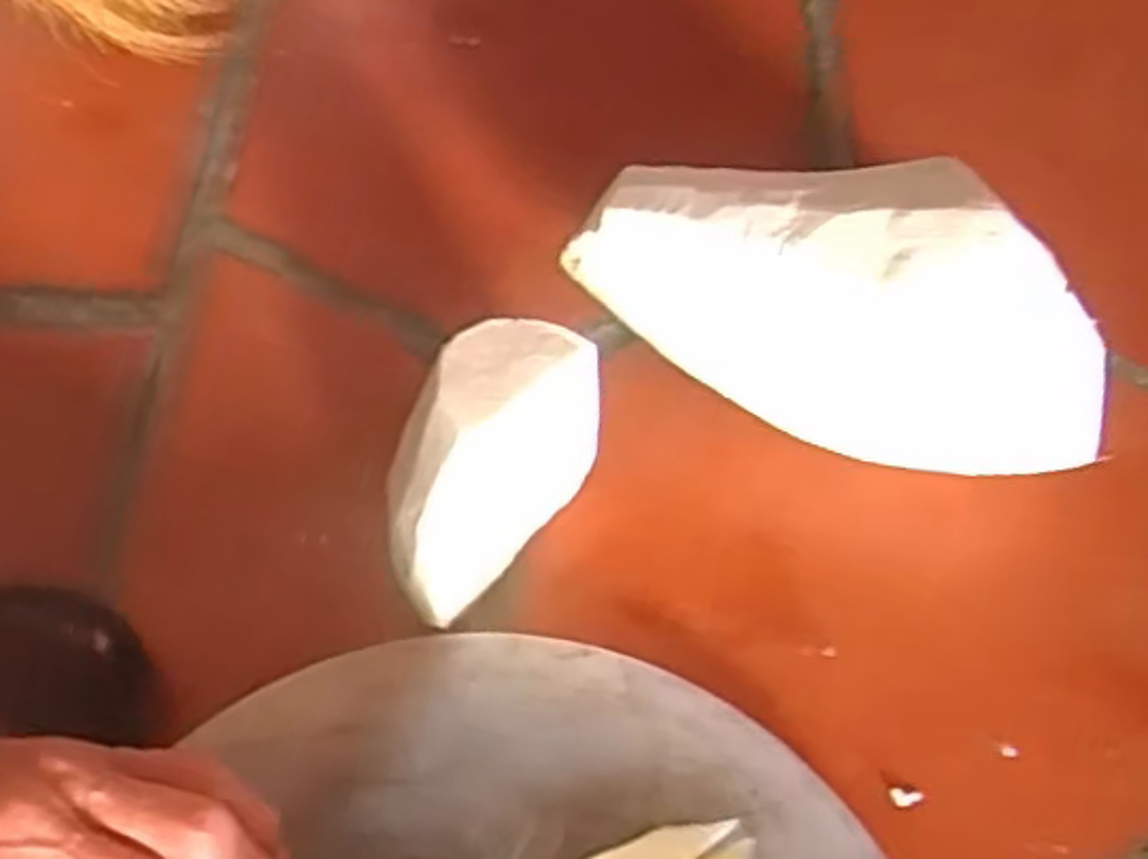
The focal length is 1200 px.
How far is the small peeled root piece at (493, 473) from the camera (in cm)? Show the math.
Opposite edges: (566, 328), (427, 624)
True size ≈ 11.6 cm
Size in pixels = √((566 - 427)² + (624 - 328)²) = 327 px
Depth = focal length · true size / size in pixels = 1200 · 11.6 / 327 = 42.6 cm
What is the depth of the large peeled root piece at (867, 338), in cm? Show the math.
Opposite edges: (587, 293), (1069, 283)
True size ≈ 17.7 cm
Size in pixels = √((1069 - 587)² + (293 - 283)²) = 482 px
Depth = focal length · true size / size in pixels = 1200 · 17.7 / 482 = 44.1 cm
